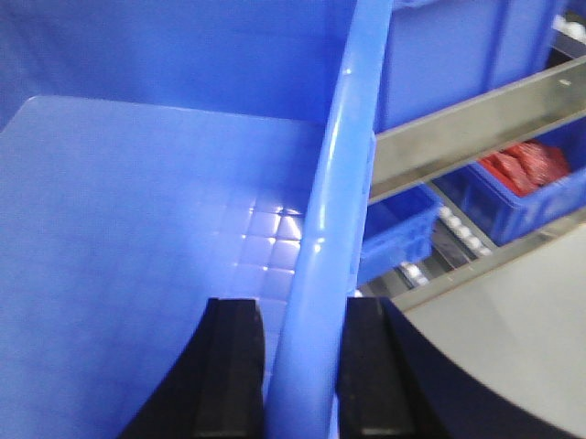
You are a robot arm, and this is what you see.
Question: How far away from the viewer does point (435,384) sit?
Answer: 7.6 centimetres, roughly.

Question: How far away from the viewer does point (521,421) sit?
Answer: 6.4 centimetres, roughly.

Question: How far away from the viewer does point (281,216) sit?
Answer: 32.9 centimetres, roughly.

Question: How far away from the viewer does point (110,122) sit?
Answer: 38.1 centimetres, roughly.

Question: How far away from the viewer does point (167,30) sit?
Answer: 34.0 centimetres, roughly.

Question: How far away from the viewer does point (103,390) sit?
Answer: 26.4 centimetres, roughly.

